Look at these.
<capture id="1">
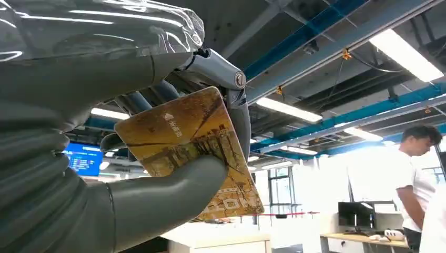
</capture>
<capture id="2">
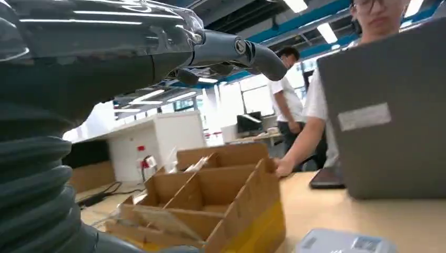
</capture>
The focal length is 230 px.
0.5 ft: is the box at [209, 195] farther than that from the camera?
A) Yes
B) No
A)
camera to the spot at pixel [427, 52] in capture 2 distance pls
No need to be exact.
1 ft
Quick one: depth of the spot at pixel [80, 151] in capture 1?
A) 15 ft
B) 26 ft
A)
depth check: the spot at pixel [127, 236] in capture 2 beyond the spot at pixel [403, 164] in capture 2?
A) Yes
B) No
B)
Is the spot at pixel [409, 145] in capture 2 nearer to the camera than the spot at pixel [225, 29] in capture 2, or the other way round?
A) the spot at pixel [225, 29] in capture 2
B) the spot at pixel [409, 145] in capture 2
B)
